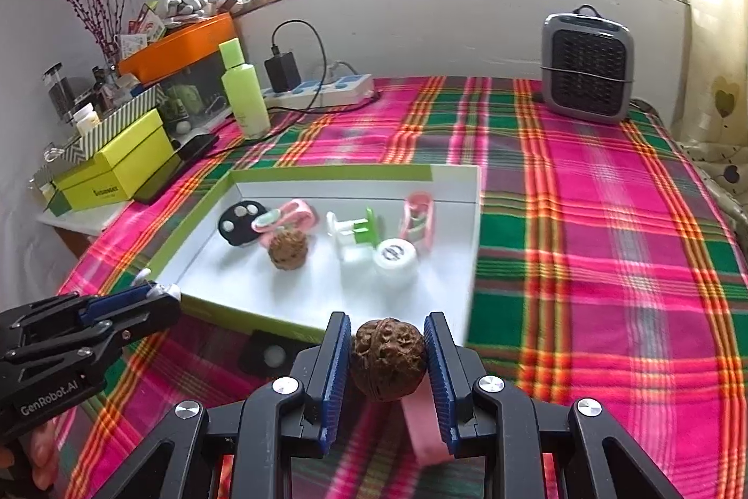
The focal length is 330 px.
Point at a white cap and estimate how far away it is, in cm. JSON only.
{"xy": [396, 258], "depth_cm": 20.1}
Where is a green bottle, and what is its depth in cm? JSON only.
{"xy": [242, 87], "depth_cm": 39.1}
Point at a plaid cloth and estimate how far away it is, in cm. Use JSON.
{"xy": [615, 287], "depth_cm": 17.1}
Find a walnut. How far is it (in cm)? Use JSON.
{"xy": [390, 355], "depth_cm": 10.2}
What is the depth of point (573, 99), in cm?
31.9
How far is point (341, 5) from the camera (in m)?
0.520
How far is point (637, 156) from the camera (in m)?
0.270
